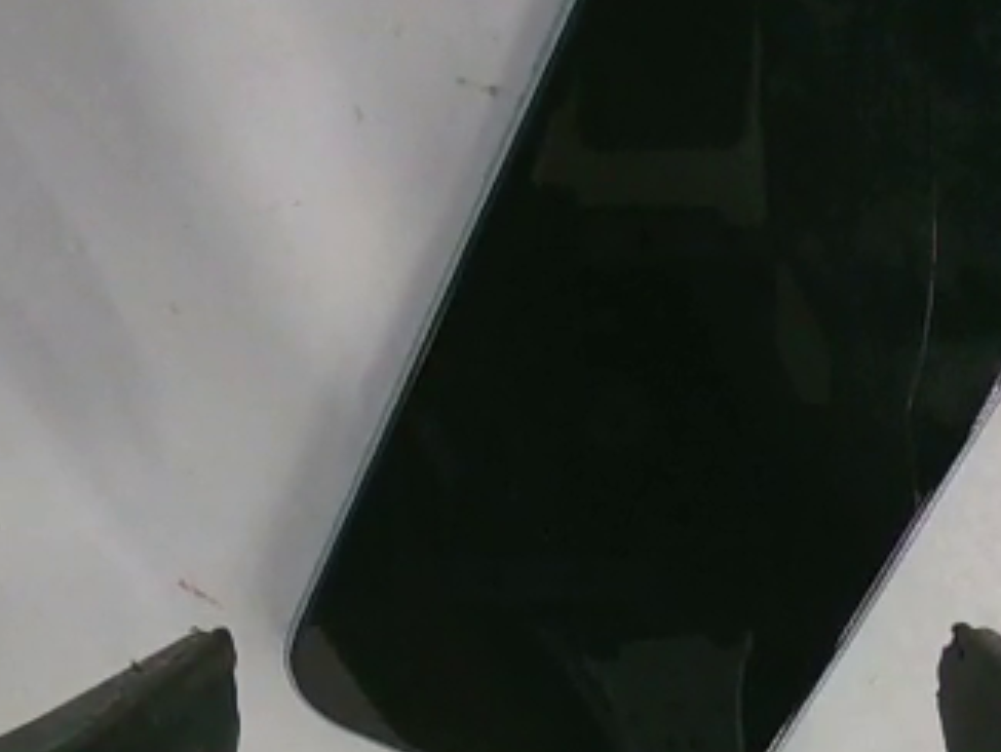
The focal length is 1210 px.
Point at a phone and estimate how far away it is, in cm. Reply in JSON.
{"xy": [894, 10], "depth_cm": 13.8}
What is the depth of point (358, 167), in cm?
14.9
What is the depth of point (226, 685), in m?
0.14
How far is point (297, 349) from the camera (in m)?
0.16
